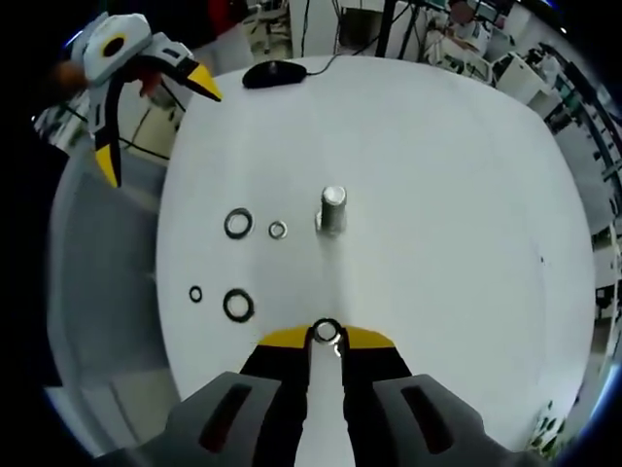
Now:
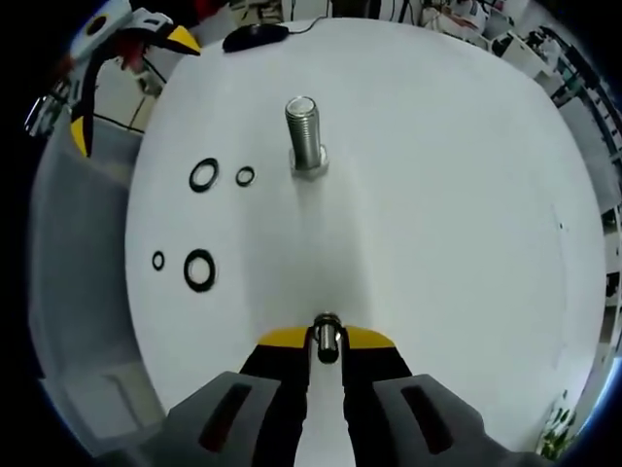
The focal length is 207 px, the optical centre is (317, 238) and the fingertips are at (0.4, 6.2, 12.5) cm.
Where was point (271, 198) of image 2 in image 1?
[299, 251]
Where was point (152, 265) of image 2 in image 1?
[189, 297]
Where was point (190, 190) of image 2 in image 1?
[226, 236]
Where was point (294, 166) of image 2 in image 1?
[320, 226]
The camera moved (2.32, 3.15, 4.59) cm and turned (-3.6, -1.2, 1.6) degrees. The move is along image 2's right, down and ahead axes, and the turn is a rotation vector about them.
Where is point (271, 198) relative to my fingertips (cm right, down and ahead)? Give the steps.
Match in image 1: (299, 251)
Lens distortion: small
With the camera's turn undone = (299, 251) rotated by (3.6, 1.2, -1.6) degrees = (304, 238)
Shift in y = 238 - 198 = 40 px
Pixels from centre = 238 - 238 = 0 px
Depth = (focal length · move down - pixels from centre · move ahead) / shift = (207 · 3.15 - 0 · 4.59) / 40 = (652.05 - 0) / 40 = 652.05 / 40 = 16.3 cm
Right of the camera ≈ -3.8 cm
Down from the camera ≈ -3.2 cm
From the fingertips = (right, down, depth) - fingertips = (-3.8, -3.2, 16.3) - (0.4, 6.2, 12.5) = (-4.2, -9.4, 3.8) cm
Is that point where the fingertips would close? no
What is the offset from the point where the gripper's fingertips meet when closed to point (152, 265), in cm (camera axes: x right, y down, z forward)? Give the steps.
Match in image 1: (189, 297)
Lens distortion: too large to triangulate
Depth by eye ≈ 15.1 cm
Right of the camera ≈ -15.9 cm
Down from the camera ≈ 2.6 cm
From the fingertips = (right, down, depth) - fingertips = (-15.9, 2.6, 15.1) - (0.4, 6.2, 12.5) = (-16.3, -3.6, 2.6) cm
Is that point where the fingertips would close? no
